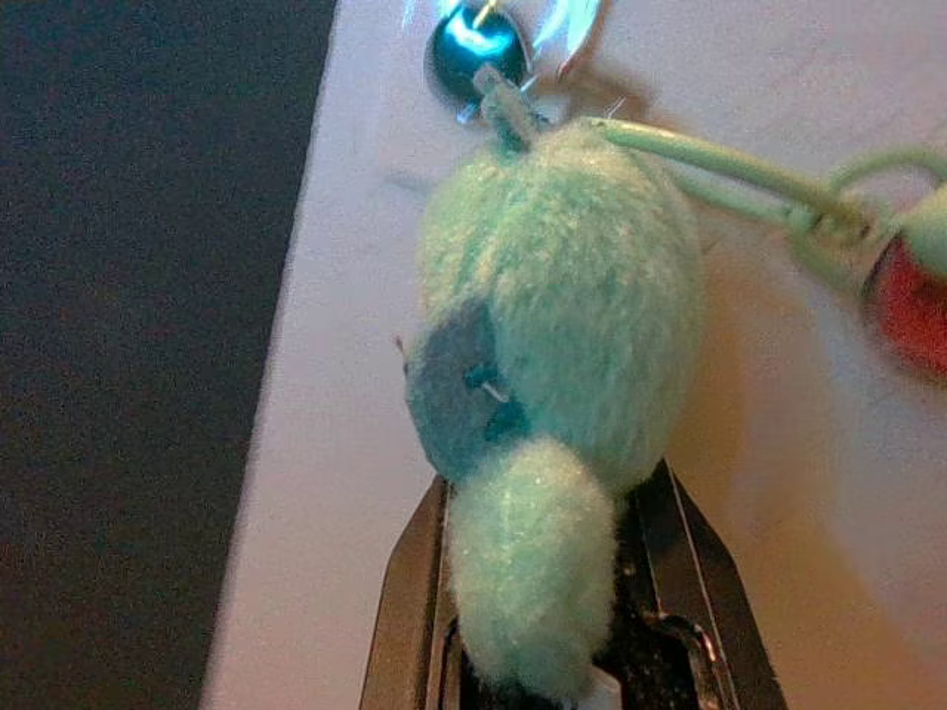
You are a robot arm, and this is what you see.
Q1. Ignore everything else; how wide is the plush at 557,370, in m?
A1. It measures about 0.035 m.

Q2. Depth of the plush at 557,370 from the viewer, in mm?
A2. Estimated at 69 mm.

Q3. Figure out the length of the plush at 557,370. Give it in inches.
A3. I'd guess 2.6 in.

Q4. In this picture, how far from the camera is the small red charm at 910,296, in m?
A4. I'd estimate 0.079 m.

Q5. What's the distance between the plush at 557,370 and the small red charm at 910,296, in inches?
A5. ~2.0 in

